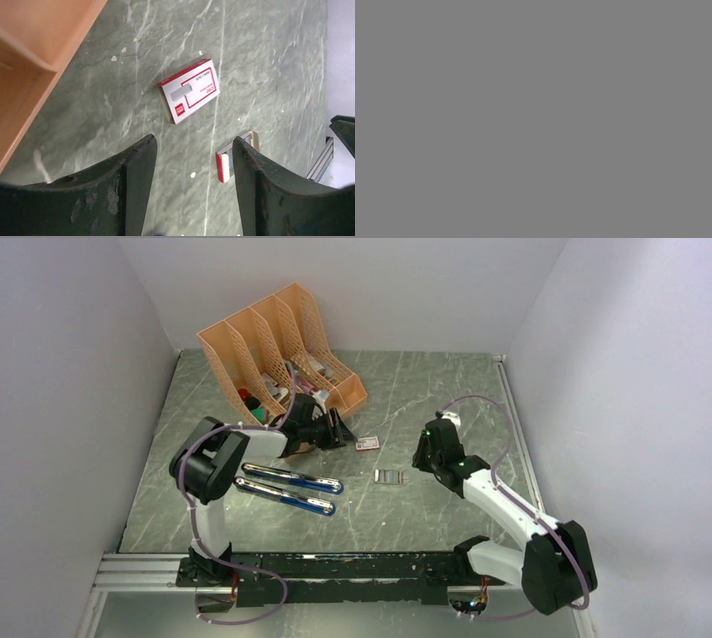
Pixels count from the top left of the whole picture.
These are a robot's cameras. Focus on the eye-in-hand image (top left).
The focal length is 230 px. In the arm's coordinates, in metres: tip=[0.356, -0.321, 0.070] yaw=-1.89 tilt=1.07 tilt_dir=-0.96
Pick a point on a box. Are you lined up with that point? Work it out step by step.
Box: pixel (188, 90)
Going straight down, the gripper lands at: (141, 127)
Error right in the picture ≈ 0.044 m
Error up in the picture ≈ 0.032 m
Picture right, in the arm's axes = (cos(yaw), sin(yaw)) = (cos(-1.89), sin(-1.89)) = (-0.314, -0.949)
Picture up, in the arm's axes = (-sin(yaw), cos(yaw)) = (0.949, -0.314)
Move = error right * picture right + error up * picture up = 0.044 * (-0.314, -0.949) + 0.032 * (0.949, -0.314) = (0.017, -0.052) m
Goal = tip + move = (0.356, -0.321) + (0.017, -0.052) = (0.373, -0.373) m
Distance to move = sqrt(0.017^2 + (-0.052)^2) = 0.055 m
Lined up (within 0.02 m)? 0.055 >= 0.02, so no
